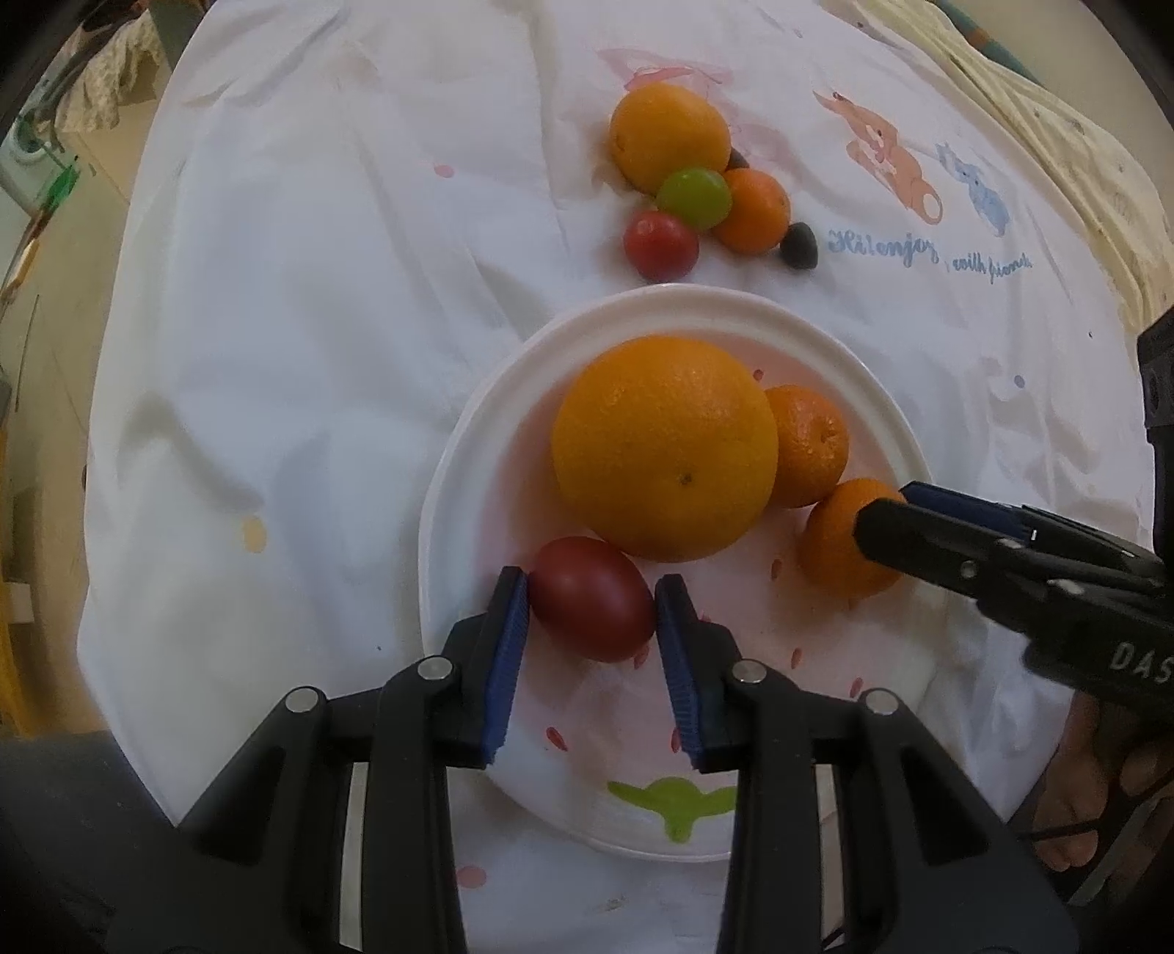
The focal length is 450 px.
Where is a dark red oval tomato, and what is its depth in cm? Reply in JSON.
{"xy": [591, 594], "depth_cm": 10.6}
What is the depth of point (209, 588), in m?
0.10
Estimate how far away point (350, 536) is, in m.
0.12
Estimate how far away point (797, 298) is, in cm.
19.0
